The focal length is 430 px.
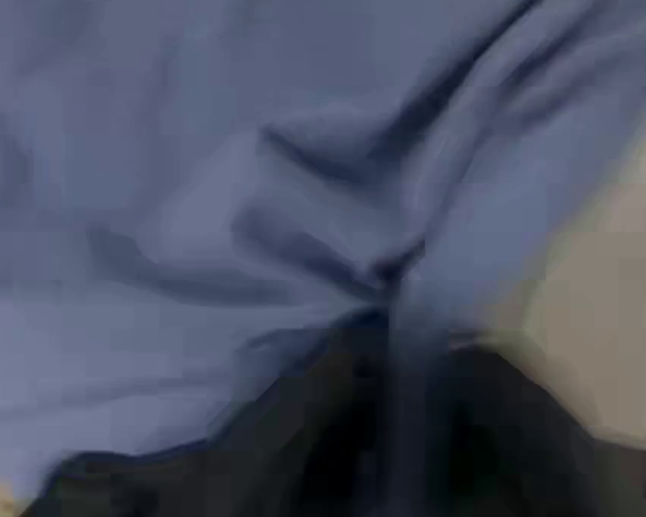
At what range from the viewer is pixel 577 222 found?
0.451ft

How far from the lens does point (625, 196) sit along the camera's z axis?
136 mm

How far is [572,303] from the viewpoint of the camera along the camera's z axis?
0.441ft

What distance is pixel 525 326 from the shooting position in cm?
13.6

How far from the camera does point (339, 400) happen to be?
0.270ft
